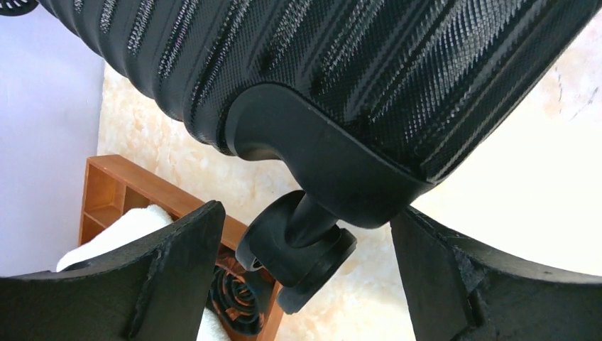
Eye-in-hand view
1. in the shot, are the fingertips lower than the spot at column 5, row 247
no
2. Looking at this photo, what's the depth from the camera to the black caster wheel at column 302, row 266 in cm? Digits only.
14.4
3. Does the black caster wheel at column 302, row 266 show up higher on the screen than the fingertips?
no
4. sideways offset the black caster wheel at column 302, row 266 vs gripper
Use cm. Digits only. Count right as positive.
-0.2
